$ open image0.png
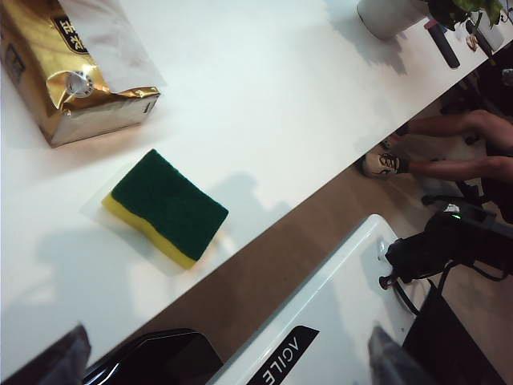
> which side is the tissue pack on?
Left.
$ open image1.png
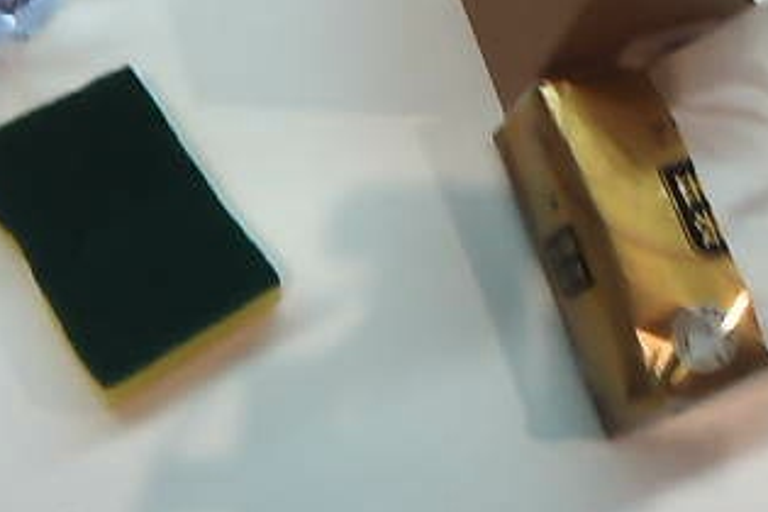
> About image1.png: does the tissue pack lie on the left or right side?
Right.
